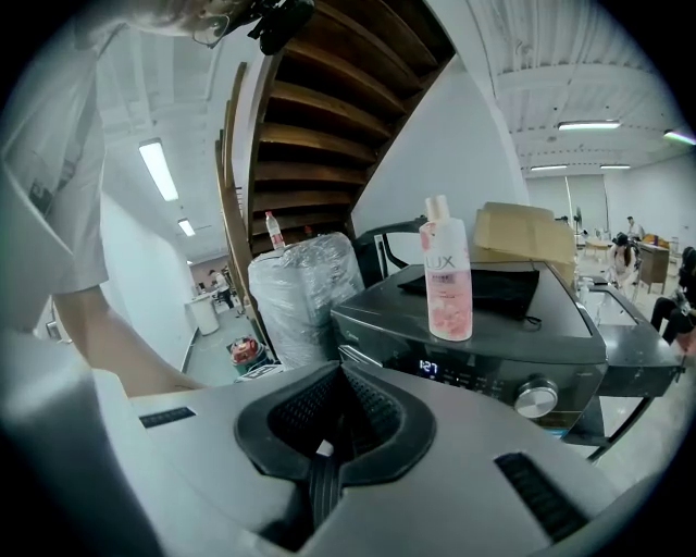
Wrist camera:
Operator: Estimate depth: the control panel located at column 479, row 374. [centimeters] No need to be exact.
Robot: 18
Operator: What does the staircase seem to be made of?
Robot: The staircase seems to be made of brown wood.
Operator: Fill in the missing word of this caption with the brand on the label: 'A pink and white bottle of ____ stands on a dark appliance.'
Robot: LUX
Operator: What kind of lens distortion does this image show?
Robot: Wide-angle fisheye distortion
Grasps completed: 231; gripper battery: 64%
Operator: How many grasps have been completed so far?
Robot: 231 grasps
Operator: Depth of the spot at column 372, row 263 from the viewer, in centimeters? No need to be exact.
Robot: 133
